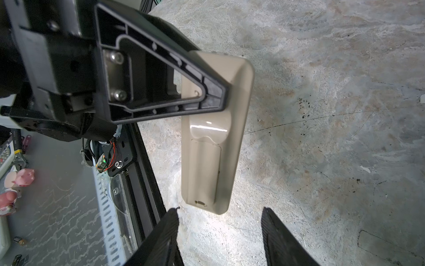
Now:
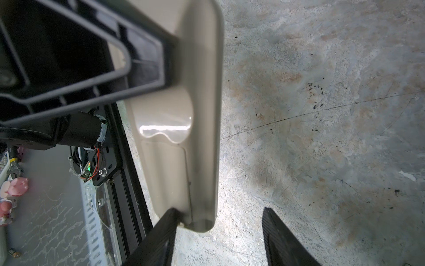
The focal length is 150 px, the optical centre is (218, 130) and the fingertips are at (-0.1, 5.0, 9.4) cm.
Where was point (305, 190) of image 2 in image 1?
[294, 180]
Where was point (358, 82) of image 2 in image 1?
[335, 100]
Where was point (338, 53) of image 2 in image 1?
[321, 77]
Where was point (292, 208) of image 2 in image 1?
[284, 193]
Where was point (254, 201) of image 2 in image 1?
[255, 188]
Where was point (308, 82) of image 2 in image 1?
[299, 97]
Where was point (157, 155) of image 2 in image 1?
[200, 151]
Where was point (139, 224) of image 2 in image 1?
[153, 209]
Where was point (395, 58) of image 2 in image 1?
[360, 85]
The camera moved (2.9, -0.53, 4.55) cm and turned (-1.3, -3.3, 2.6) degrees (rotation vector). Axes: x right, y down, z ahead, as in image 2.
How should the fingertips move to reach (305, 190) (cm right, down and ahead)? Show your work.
Match in image 1: (294, 180)
Lens distortion: small, but non-square pixels can throw off triangulation
Depth by eye ≈ 16.1 cm
Right of the camera ≈ 9.3 cm
Down from the camera ≈ 6.0 cm
Offset = (right, down, depth) − fingertips = (9.3, 6.0, 16.1) − (-0.1, 5.0, 9.4) = (9.4, 1.0, 6.7) cm
Between the fingers? no
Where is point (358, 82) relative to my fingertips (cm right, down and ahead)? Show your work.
Match in image 1: (335, 100)
Lens distortion: small
With the camera's turn undone = (335, 100) rotated by (1.3, 3.3, -2.6) degrees = (349, 89)
Shift in x = 349 − 358 = -9 px, too small to triangulate
Depth by eye ≈ 16.4 cm
Right of the camera ≈ 15.3 cm
Down from the camera ≈ -4.9 cm
Offset = (right, down, depth) − fingertips = (15.3, -4.9, 16.4) − (-0.1, 5.0, 9.4) = (15.4, -9.9, 7.0) cm
Between the fingers? no
